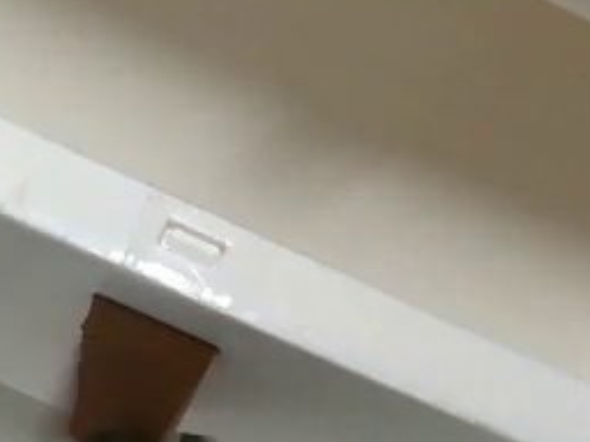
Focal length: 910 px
<question>Let me know the depth of the spot at pixel (x=556, y=323). Round it. Reply in plain English.</question>
<answer>The image puts the spot at pixel (x=556, y=323) at a depth of 23 centimetres.</answer>
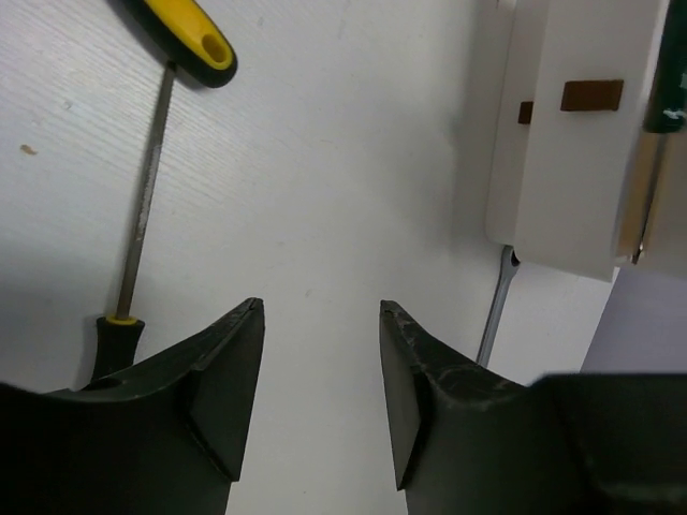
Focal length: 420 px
<question>Let me know the depth of the spot at pixel (x=256, y=311). Round it. Reply in plain English.</question>
<answer>The image puts the spot at pixel (x=256, y=311) at a depth of 14 centimetres.</answer>
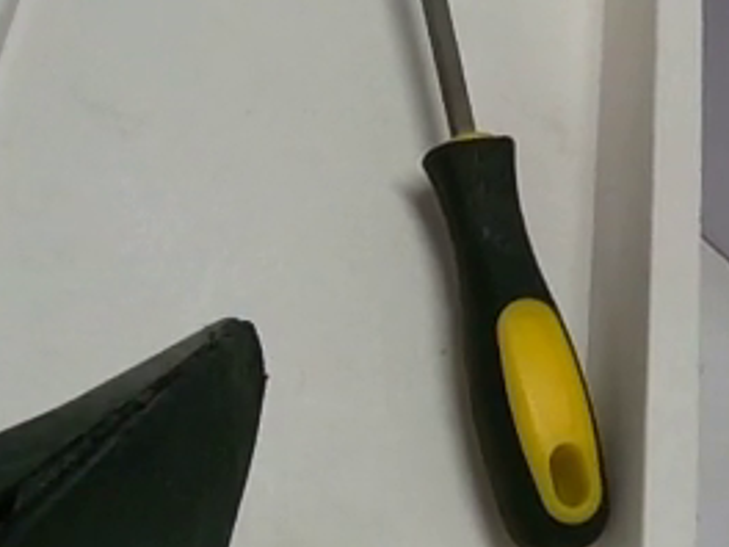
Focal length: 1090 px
<question>Let me know the depth of the spot at pixel (x=302, y=277). Round it. Reply in plain English.</question>
<answer>The image puts the spot at pixel (x=302, y=277) at a depth of 29 centimetres.</answer>
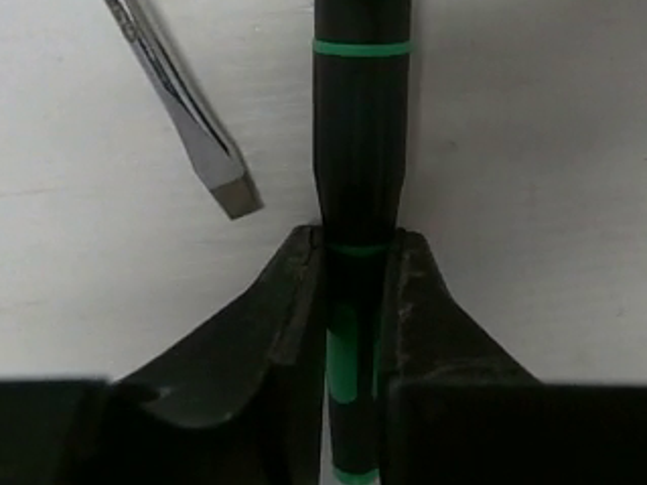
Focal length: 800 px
<question>Let me know the depth of the spot at pixel (x=357, y=473). Round it. Reply in plain English.</question>
<answer>The image puts the spot at pixel (x=357, y=473) at a depth of 15 centimetres.</answer>
